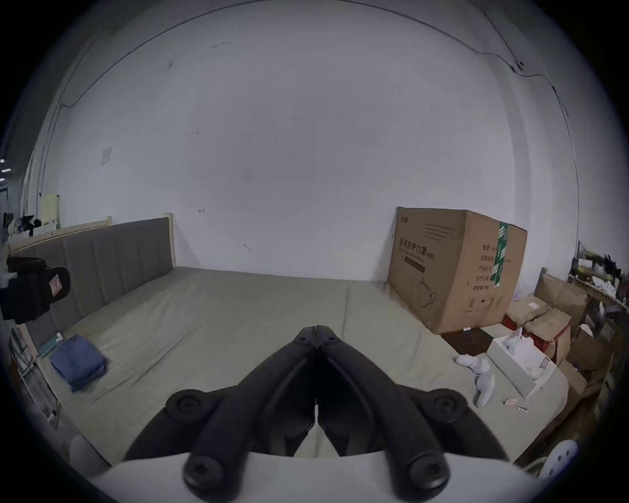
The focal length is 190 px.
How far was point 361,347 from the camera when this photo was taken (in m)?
0.54

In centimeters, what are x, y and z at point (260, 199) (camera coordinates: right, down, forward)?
(-32.0, -31.3, 105.5)

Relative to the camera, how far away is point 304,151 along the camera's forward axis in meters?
0.99

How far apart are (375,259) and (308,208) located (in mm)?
530

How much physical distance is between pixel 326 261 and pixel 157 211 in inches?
51.15

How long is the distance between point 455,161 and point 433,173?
0.24 meters

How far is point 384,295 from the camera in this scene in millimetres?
955

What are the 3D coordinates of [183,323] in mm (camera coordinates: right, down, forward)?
(-482, 262, 543)

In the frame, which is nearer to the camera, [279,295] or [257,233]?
[279,295]

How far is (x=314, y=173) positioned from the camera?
1.02 metres

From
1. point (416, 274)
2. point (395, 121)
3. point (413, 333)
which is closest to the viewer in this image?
point (413, 333)

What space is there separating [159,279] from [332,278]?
1.08m

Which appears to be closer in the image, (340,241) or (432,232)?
(432,232)

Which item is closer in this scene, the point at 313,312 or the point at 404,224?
the point at 313,312

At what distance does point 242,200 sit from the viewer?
1.05m

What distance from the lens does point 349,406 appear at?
6.2 cm

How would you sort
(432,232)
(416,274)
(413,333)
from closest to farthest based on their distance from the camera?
(413,333), (432,232), (416,274)

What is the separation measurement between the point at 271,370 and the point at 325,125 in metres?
1.20

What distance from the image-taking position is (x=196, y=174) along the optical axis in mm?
1002

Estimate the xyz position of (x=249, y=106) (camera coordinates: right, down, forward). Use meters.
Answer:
(-0.413, -0.930, 0.904)

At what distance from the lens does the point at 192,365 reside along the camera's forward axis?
0.38 m

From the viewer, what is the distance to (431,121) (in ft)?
2.97

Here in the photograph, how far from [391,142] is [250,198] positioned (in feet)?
3.08
